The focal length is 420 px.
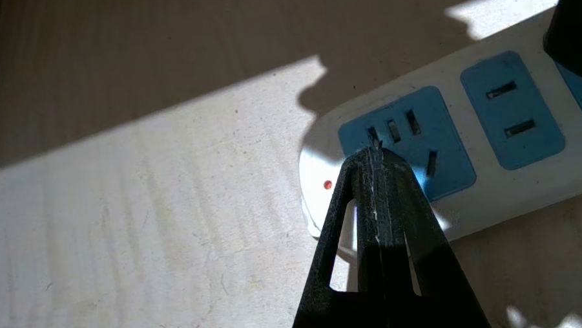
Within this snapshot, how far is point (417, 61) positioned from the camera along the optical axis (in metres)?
0.178

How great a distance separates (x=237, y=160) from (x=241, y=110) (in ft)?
0.081

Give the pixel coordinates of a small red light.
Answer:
[327, 185]

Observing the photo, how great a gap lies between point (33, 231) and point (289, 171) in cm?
12.4

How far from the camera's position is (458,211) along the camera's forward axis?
0.114 metres

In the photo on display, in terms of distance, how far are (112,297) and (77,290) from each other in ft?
0.057

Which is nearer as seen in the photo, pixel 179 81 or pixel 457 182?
pixel 457 182

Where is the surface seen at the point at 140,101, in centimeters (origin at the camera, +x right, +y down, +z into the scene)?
(-7.3, -3.0, 21.6)

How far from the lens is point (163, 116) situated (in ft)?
0.682

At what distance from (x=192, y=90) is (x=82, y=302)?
4.09 inches

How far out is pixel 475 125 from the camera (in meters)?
0.116

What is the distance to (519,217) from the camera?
14.1cm

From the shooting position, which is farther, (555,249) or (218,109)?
(218,109)

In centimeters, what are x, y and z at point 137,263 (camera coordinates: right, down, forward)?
(-6.4, 4.2, 18.1)

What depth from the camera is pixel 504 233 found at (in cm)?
14.1

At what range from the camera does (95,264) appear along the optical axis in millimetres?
187

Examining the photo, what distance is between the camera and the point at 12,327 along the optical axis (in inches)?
7.38

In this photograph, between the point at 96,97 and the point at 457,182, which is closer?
the point at 457,182
